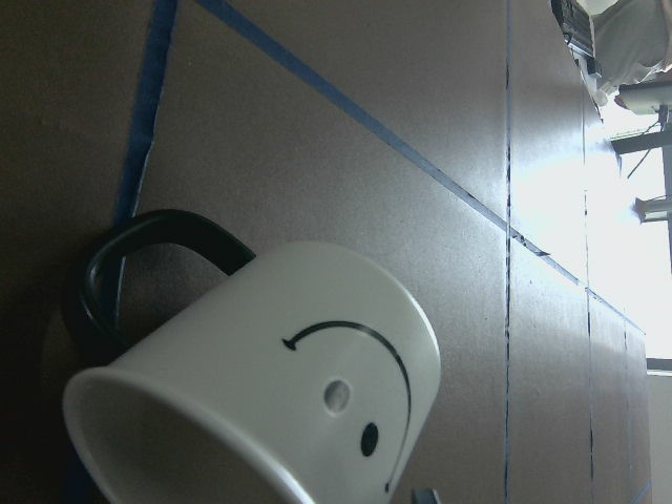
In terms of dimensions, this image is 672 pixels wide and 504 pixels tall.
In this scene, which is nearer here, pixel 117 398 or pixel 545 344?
pixel 117 398

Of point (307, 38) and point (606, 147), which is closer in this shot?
point (307, 38)

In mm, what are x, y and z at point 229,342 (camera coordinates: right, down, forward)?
(-25, 21, 114)

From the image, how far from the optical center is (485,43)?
18.92 inches

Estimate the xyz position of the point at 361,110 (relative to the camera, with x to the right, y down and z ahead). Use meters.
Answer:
(0.015, -0.087, 0.295)

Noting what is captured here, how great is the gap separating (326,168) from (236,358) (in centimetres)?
17.0

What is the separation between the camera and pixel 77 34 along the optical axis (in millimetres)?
162

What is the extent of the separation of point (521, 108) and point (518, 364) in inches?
11.41

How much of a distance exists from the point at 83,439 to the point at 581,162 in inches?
34.04

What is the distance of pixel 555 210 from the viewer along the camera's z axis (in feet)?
2.16

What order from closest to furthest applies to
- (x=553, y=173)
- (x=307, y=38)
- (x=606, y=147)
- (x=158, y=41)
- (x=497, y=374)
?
(x=158, y=41) → (x=307, y=38) → (x=497, y=374) → (x=553, y=173) → (x=606, y=147)

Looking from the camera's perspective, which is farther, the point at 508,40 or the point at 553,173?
the point at 553,173

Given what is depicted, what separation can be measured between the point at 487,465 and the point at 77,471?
35.1cm

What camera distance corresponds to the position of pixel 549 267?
61.0 centimetres

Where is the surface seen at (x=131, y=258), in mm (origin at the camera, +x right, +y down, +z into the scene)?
(-72, 1, 171)

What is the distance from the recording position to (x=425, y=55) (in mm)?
372

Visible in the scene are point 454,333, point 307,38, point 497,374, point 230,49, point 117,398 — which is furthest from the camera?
point 497,374

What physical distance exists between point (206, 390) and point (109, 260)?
7.7 centimetres

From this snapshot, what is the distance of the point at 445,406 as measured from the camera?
14.03 inches

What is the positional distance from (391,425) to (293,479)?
0.04 metres

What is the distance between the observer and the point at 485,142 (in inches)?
18.15

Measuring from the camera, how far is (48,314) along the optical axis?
0.15 metres

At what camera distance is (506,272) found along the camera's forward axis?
1.592 feet
